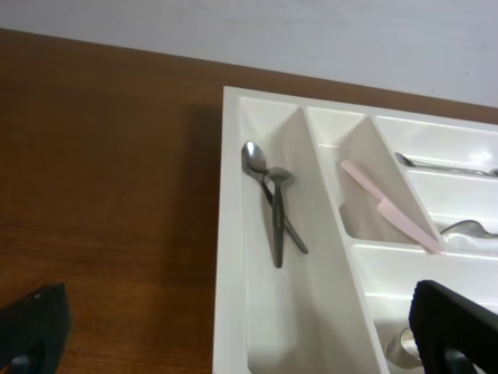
Seen from the gripper's frame, the fingertips reach the cutlery tray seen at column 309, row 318 by moving 5.1 centimetres right, 14.2 centimetres down and 12.3 centimetres forward.
Along the gripper's pointing direction, the spoon seen at column 468, row 228 lies ahead of the fingertips by 21.7 centimetres.
The gap between the jaw tips and the metal utensil seen at column 252, row 154 is about 29.8 centimetres.
With respect to the gripper tips, the lateral displacement of the spoon seen at column 468, row 228 is 21.7 centimetres right.
